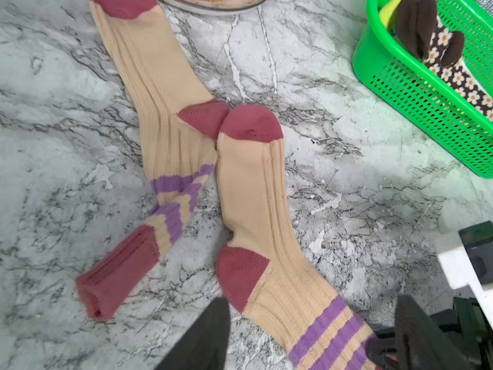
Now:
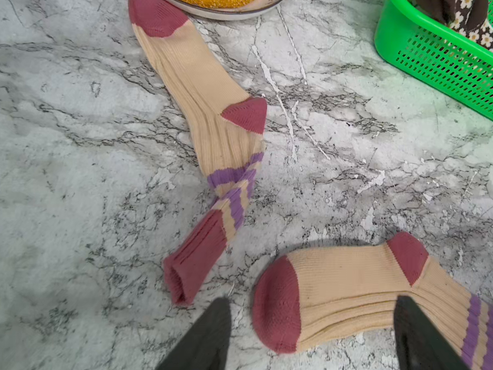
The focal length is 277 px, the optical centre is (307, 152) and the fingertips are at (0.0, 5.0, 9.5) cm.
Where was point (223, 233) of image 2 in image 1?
[155, 249]
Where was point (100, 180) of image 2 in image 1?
[25, 170]
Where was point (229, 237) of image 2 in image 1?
[163, 251]
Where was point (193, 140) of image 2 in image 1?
[141, 138]
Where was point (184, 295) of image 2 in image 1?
[101, 311]
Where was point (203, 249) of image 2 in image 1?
[126, 268]
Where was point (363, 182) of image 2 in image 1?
[318, 204]
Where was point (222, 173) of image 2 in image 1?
[167, 180]
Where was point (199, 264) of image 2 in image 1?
[120, 283]
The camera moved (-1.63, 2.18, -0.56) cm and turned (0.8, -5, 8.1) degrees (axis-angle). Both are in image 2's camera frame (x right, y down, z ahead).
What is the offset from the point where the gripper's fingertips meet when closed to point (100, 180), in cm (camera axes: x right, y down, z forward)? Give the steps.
Match in image 1: (25, 170)
Lens distortion: small
Without the rotation = (25, 170) rotated by (-0.8, 5, -8.1) degrees = (75, 207)
Disparity in y = 207 − 180 = 27 px
Pixels from centre = 207 − 152 = 55 px
Depth = (focal length × move down − pixels from centre × move ahead) / disparity = (277 × 2.18 − 55 × (-0.56)) / 27 = (603.86 − (-30.8)) / 27 = 634.66 / 27 = 23.5 cm
Right of the camera ≈ -17.7 cm
Down from the camera ≈ 2.2 cm
From the fingertips = (right, down, depth) − fingertips = (-17.7, 2.2, 23.5) − (0.0, 5.0, 9.5) = (-17.7, -2.8, 14.0) cm
Between the fingers? no
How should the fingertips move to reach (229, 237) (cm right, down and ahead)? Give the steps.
Match in image 1: (163, 251)
Lens distortion: small
Without the rotation = (163, 251) rotated by (-0.8, 5, -8.1) degrees = (207, 269)
Disparity in y = 269 − 237 = 32 px
Pixels from centre = 269 − 152 = 117 px
Depth = (focal length × move down − pixels from centre × move ahead) / disparity = (277 × 2.18 − 117 × (-0.56)) / 32 = (603.86 − (-65.52)) / 32 = 669.38 / 32 = 20.9 cm
Right of the camera ≈ -5.9 cm
Down from the camera ≈ 6.0 cm
From the fingertips = (right, down, depth) − fingertips = (-5.9, 6.0, 20.9) − (0.0, 5.0, 9.5) = (-5.9, 1.0, 11.4) cm
Between the fingers? no
